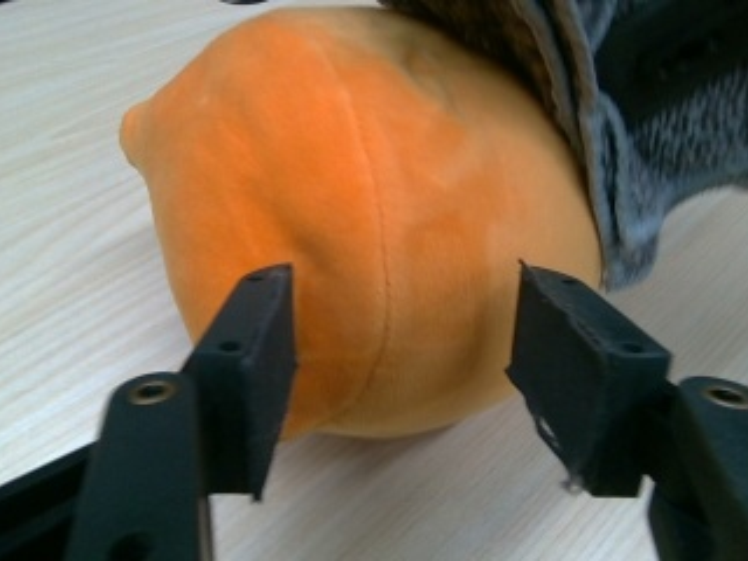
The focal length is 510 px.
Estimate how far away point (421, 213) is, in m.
0.10
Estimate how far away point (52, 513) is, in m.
0.06
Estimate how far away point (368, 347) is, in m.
0.10
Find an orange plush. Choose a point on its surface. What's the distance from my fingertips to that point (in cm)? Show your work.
Where the fingertips would meet: pixel (405, 314), depth ≈ 11.4 cm
Orange plush: pixel (347, 153), depth ≈ 9.0 cm
Forward = object depth - fingertip depth = 9.0 - 11.4 = -2.4 cm
Right of the fingertips ≈ -1.2 cm
Down from the fingertips ≈ -3.0 cm
Distance = √(forward² + right² + down²) = √((-2.4)² + (-1.2)² + (-3.0)²) = 4.0 cm
